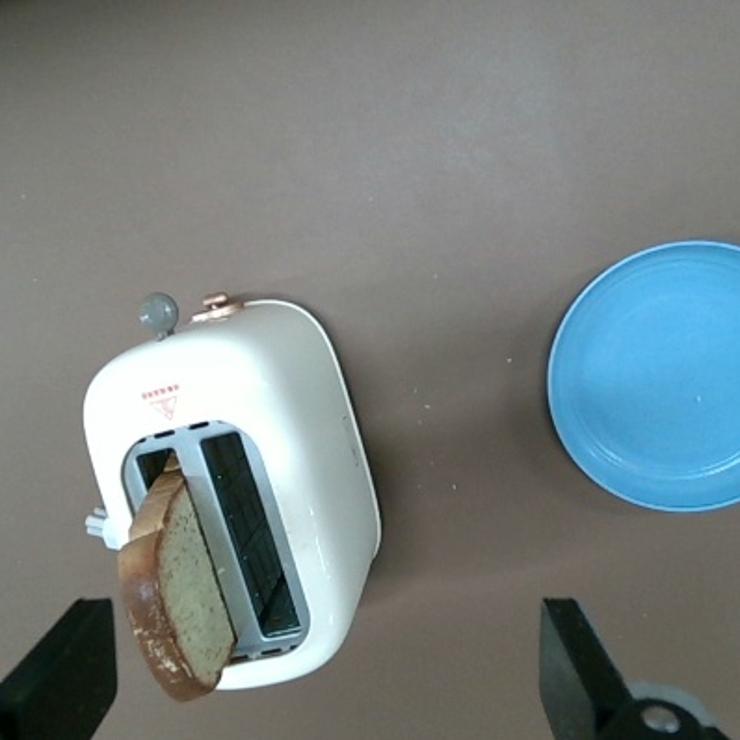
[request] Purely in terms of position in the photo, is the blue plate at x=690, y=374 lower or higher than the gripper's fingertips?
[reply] Higher
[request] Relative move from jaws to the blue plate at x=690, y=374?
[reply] Right 9.6 in / up 0.2 in / forward 14.6 in
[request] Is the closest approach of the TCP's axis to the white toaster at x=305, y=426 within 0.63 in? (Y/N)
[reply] N
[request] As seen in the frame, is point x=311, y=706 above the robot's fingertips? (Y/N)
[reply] N
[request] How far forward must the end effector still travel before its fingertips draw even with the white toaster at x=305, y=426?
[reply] 10.7 in
